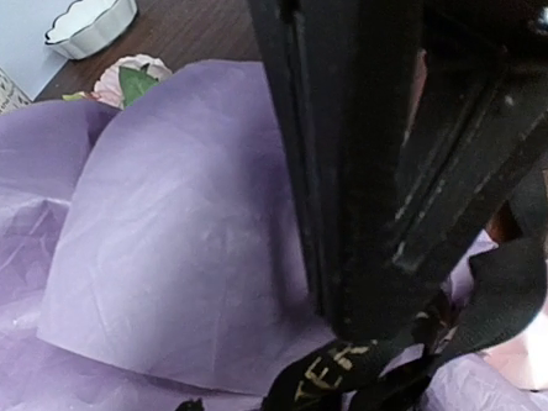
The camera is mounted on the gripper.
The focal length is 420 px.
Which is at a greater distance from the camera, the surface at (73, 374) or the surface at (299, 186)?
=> surface at (73, 374)
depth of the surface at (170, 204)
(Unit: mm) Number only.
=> 110
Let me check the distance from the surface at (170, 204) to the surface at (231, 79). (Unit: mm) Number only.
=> 51
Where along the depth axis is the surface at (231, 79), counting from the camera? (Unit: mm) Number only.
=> 136
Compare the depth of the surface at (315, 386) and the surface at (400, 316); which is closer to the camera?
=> surface at (400, 316)
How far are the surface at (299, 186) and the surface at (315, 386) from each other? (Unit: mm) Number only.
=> 56
